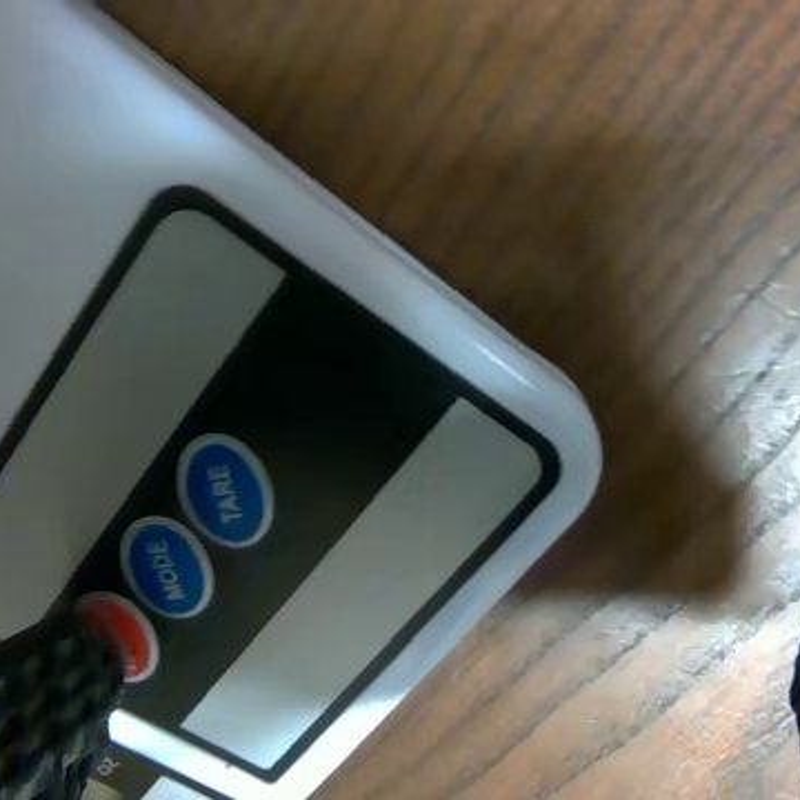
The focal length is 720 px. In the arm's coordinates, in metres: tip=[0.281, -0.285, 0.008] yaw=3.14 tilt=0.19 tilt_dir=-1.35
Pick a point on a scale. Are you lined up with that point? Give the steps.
Scale: pixel (156, 412)
Going straight down, the gripper lands at: (454, 650)
Offset right in the image ≈ -0.033 m
Offset up in the image ≈ 0.034 m
Image right, in the arm's axes = (cos(yaw), sin(yaw)) = (cos(3.14), sin(3.14)) = (-1.000, 0.002)
Image up, in the arm's axes = (-sin(yaw), cos(yaw)) = (-0.002, -1.000)
Move = offset right × image right + offset up × image up = -0.033 × (-1.000, 0.002) + 0.034 × (-0.002, -1.000) = (0.033, -0.034) m
Target = tip + move = (0.281, -0.285) + (0.033, -0.034) = (0.314, -0.319) m
Length of the move = √(0.033² + (-0.034)²) = 0.047 m
Lined up (within 0.02 m)? 0.047 ≥ 0.02, so no
